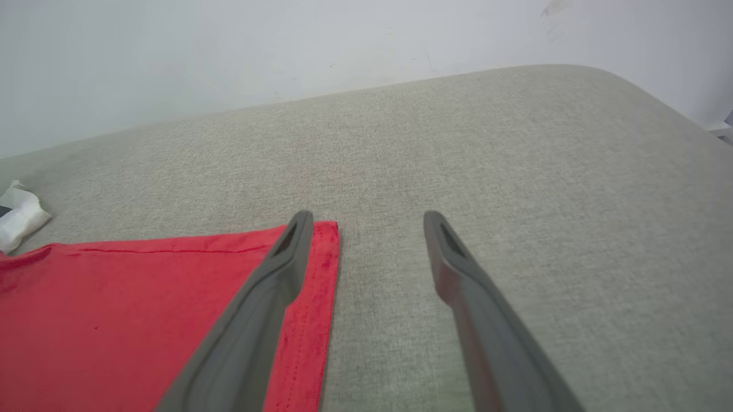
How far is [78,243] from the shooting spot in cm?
20.5

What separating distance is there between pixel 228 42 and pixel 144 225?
1.194ft

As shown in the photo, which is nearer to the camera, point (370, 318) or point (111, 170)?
point (370, 318)

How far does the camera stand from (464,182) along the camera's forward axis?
19.5 cm

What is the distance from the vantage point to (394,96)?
308mm

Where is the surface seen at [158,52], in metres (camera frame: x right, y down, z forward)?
(-0.341, -0.245, 0.446)

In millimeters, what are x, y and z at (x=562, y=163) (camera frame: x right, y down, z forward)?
(140, -27, 198)

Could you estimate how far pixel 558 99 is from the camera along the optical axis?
0.866 feet

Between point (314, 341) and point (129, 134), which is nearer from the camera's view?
point (314, 341)

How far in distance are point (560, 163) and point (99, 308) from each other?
317mm

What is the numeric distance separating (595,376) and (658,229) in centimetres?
10.2

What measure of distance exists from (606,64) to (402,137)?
510 millimetres

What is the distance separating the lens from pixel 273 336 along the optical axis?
7.0cm

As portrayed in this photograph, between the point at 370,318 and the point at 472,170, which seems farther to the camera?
the point at 472,170

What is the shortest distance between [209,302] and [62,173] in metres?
0.30

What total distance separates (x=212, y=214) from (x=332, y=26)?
37.1 centimetres

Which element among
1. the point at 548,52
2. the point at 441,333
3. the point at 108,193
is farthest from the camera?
the point at 548,52

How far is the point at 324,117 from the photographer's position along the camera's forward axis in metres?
0.29

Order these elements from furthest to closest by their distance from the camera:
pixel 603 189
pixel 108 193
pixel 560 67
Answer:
pixel 560 67, pixel 108 193, pixel 603 189

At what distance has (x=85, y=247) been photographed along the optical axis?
0.649 ft

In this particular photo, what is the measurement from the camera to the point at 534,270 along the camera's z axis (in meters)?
0.15

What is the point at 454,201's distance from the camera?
184mm

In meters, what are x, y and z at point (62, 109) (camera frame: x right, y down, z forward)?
(-0.577, -0.176, 0.500)
